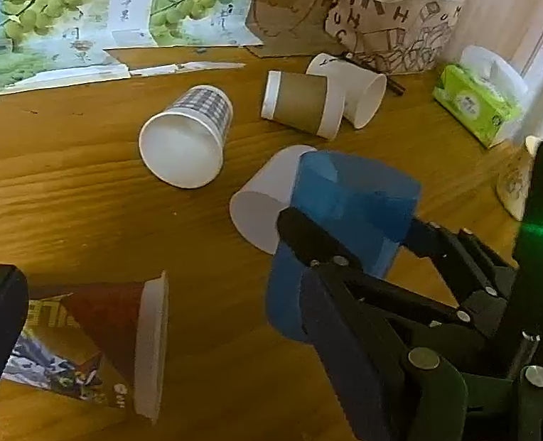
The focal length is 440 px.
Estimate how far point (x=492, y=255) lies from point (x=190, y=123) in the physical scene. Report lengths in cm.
24.6cm

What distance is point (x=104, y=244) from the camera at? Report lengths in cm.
31.6cm

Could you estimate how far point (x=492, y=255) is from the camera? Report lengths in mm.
239mm

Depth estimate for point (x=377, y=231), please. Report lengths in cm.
22.0cm

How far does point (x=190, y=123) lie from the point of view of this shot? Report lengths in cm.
34.1cm

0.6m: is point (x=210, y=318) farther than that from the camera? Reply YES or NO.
NO

